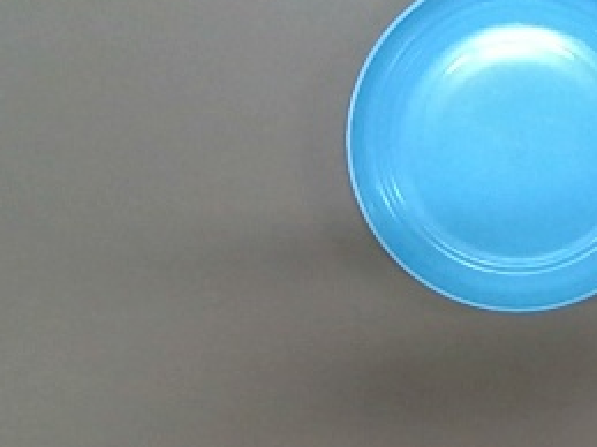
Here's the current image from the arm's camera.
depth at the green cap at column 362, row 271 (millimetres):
not found
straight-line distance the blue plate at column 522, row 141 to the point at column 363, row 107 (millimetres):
95
